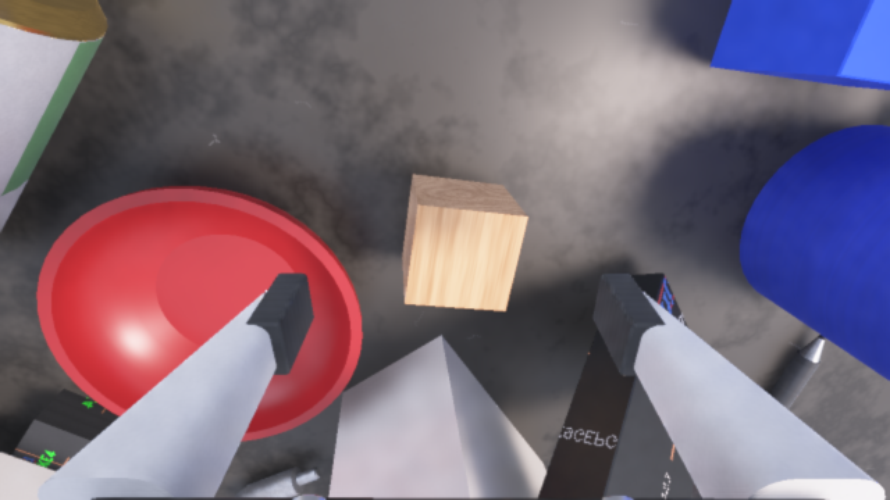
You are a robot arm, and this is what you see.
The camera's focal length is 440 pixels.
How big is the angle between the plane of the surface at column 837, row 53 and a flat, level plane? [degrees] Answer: about 89 deg
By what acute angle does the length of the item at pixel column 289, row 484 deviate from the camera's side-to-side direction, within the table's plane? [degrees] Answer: about 21 deg
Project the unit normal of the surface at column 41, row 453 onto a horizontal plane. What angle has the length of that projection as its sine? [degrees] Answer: about 0 deg
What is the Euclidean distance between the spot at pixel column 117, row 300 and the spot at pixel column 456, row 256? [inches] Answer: about 4.9 inches
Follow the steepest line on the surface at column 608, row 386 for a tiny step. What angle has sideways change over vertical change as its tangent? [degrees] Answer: about 0 deg
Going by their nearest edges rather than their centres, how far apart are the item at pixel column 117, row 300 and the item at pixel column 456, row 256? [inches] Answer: about 0.6 inches
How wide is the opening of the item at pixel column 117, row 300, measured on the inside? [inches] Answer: about 3.7 inches
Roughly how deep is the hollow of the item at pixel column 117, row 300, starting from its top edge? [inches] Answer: about 0.9 inches
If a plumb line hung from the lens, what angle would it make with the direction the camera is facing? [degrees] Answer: about 26 deg
